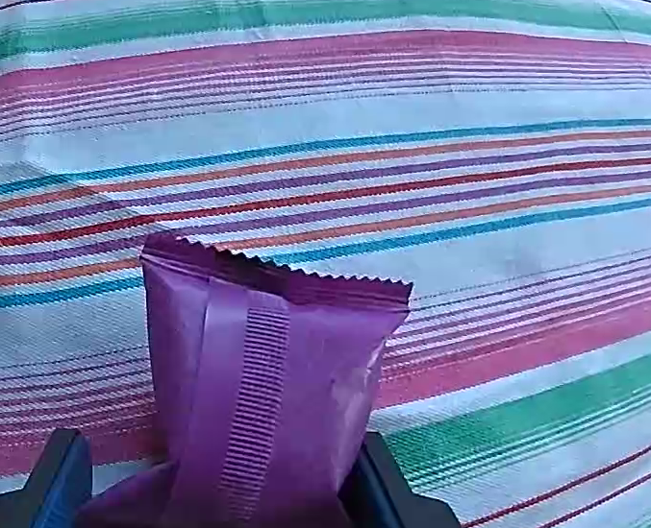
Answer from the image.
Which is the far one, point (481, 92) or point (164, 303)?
Looks like point (481, 92).
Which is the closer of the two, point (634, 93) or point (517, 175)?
Closer: point (517, 175)
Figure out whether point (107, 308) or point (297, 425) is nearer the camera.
Point (297, 425), by the look of it.
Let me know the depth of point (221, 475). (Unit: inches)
The camera is 3.9 inches from point (221, 475).
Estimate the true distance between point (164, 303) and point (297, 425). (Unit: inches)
Looks like 1.3 inches.
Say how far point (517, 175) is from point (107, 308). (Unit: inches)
They're about 5.3 inches apart.
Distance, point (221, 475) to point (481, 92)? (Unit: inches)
I get 6.3 inches.
